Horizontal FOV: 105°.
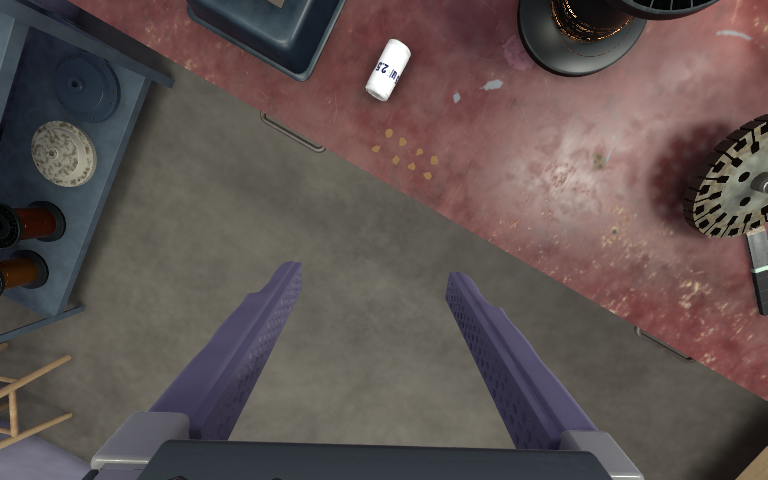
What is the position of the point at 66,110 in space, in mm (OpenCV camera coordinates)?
(-1132, -462, 1058)

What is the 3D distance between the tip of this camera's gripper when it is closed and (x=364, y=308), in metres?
1.138

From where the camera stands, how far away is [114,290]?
1.314 meters

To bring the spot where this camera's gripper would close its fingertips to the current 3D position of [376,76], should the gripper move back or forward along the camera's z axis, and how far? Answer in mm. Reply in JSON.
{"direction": "forward", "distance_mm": 213}

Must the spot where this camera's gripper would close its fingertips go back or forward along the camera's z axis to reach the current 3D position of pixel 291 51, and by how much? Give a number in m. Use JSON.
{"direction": "forward", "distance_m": 0.203}

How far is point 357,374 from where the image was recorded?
1321 mm

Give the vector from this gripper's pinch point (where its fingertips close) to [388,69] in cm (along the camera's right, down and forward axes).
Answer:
(1.0, -23.9, 21.0)

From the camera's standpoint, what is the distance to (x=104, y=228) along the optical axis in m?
1.269

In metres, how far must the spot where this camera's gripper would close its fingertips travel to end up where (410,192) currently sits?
0.284

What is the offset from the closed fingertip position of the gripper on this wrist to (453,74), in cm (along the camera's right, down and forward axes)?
(9.9, -24.8, 23.7)

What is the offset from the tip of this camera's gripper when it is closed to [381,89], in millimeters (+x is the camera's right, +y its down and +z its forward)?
(1, -217, 216)

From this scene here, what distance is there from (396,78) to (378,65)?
0.028 m

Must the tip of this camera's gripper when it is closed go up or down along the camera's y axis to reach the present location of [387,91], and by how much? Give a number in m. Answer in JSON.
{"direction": "up", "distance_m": 0.217}

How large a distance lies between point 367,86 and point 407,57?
0.063 meters

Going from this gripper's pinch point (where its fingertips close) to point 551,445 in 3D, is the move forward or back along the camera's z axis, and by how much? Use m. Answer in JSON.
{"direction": "back", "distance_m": 0.095}

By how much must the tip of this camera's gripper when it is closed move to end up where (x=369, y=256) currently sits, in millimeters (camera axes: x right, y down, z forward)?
(-55, 46, 1065)

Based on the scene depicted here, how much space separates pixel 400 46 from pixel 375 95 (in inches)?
2.55

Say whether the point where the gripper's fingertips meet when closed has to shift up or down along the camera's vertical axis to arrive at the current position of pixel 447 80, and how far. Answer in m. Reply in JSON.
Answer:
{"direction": "up", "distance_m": 0.241}

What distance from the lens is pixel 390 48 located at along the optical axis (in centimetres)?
37.4

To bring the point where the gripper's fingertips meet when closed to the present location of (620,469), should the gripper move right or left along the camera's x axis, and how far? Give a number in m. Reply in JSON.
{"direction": "right", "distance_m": 0.055}
